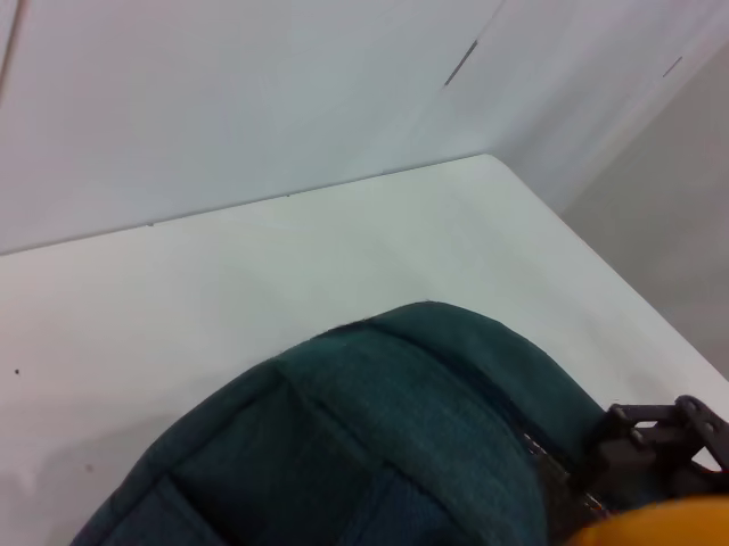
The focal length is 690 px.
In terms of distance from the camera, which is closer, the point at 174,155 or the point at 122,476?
the point at 122,476

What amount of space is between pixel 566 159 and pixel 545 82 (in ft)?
1.429

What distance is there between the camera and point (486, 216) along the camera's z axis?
2.325 ft

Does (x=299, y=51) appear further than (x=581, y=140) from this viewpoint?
No

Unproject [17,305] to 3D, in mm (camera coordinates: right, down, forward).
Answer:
(-172, 15, 356)

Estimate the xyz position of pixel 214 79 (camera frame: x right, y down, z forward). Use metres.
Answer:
(-0.076, -0.105, 0.372)

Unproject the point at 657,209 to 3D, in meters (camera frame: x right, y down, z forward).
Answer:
(0.647, -0.143, 1.507)

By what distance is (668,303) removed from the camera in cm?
155.9

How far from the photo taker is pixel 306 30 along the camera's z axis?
1.288 feet

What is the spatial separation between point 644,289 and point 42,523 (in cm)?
150.9

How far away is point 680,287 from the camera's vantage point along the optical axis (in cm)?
153.0

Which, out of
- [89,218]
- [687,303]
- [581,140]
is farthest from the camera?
[687,303]

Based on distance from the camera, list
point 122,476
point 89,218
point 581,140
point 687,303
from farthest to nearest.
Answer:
point 687,303
point 581,140
point 89,218
point 122,476

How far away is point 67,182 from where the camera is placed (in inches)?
14.13

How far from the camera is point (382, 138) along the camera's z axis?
0.582 meters

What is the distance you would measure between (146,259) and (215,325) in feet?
0.193

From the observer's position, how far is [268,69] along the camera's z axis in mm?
397

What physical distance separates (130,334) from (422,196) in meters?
0.356

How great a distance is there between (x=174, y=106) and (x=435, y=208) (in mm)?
341

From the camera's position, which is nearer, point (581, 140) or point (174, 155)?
point (174, 155)

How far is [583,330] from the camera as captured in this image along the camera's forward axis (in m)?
0.657

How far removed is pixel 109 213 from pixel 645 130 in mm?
1327

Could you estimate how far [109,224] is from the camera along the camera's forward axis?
16.27 inches
